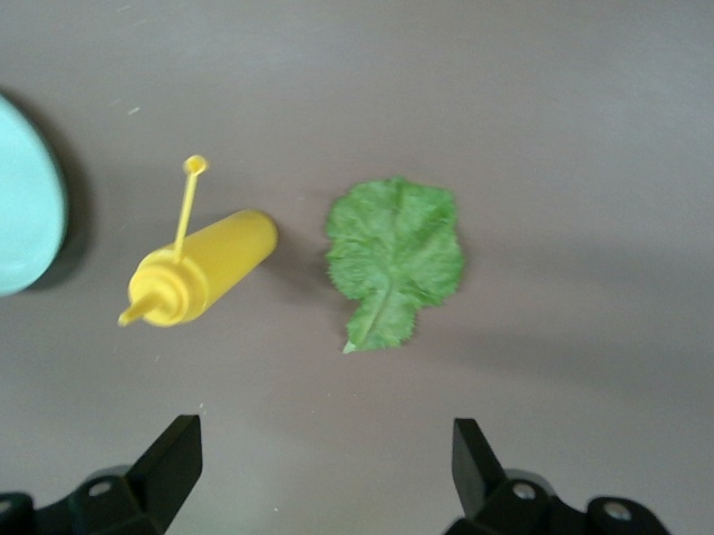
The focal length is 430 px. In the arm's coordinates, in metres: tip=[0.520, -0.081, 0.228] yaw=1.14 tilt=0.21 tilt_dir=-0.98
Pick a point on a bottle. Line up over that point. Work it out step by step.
Bottle: pixel (182, 278)
Where the gripper would land: (372, 265)
Error right in the picture ≈ -0.100 m
Error up in the picture ≈ 0.029 m (as if seen from straight overhead; perspective puts the point's pixel below the landing spot)
Picture right, in the arm's axes = (cos(yaw), sin(yaw)) = (cos(1.14), sin(1.14)) = (0.418, 0.909)
Picture up, in the arm's axes = (-sin(yaw), cos(yaw)) = (-0.909, 0.418)
Move = error right × picture right + error up × picture up = -0.100 × (0.418, 0.909) + 0.029 × (-0.909, 0.418) = (-0.068, -0.079) m
New position = tip + move = (0.520, -0.081) + (-0.068, -0.079) = (0.452, -0.160) m
Distance to move = √((-0.068)² + (-0.079)²) = 0.104 m
Lined up before moving (within 0.02 m)? 0.104 ≥ 0.02, so no
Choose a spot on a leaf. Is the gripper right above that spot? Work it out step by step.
Leaf: pixel (395, 256)
Where the gripper would land: (372, 265)
Error right in the picture ≈ 0.020 m
Error up in the picture ≈ 0.007 m
Picture right, in the arm's axes = (cos(yaw), sin(yaw)) = (cos(1.14), sin(1.14)) = (0.418, 0.909)
Picture up, in the arm's axes = (-sin(yaw), cos(yaw)) = (-0.909, 0.418)
Move = error right × picture right + error up × picture up = 0.020 × (0.418, 0.909) + 0.007 × (-0.909, 0.418) = (0.002, 0.021) m
New position = tip + move = (0.520, -0.081) + (0.002, 0.021) = (0.522, -0.060) m
Distance to move = √(0.002² + 0.021²) = 0.021 m
Lined up (within 0.02 m)? 0.021 ≥ 0.02, so no
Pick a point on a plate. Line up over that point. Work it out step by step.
Plate: pixel (34, 197)
Where the gripper would land: (372, 265)
Error right in the picture ≈ -0.317 m
Error up in the picture ≈ 0.056 m
Picture right, in the arm's axes = (cos(yaw), sin(yaw)) = (cos(1.14), sin(1.14)) = (0.418, 0.909)
Picture up, in the arm's axes = (-sin(yaw), cos(yaw)) = (-0.909, 0.418)
Move = error right × picture right + error up × picture up = -0.317 × (0.418, 0.909) + 0.056 × (-0.909, 0.418) = (-0.183, -0.265) m
New position = tip + move = (0.520, -0.081) + (-0.183, -0.265) = (0.337, -0.346) m
Distance to move = √((-0.183)² + (-0.265)²) = 0.322 m
Lined up before moving (within 0.02 m)? 0.322 ≥ 0.02, so no
